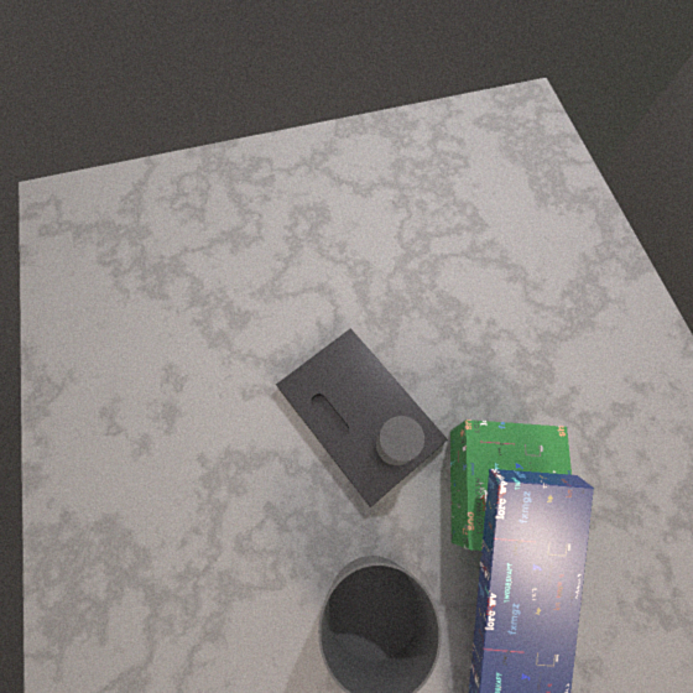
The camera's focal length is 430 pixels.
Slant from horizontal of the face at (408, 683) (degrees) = 88
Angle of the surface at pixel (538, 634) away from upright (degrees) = 66
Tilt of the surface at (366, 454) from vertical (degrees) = 90
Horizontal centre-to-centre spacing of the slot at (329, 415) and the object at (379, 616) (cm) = 14.0
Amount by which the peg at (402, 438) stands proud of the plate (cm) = 3.9
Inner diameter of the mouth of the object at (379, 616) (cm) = 6.9
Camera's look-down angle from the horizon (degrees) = 70
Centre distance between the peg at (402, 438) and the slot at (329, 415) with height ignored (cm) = 5.7
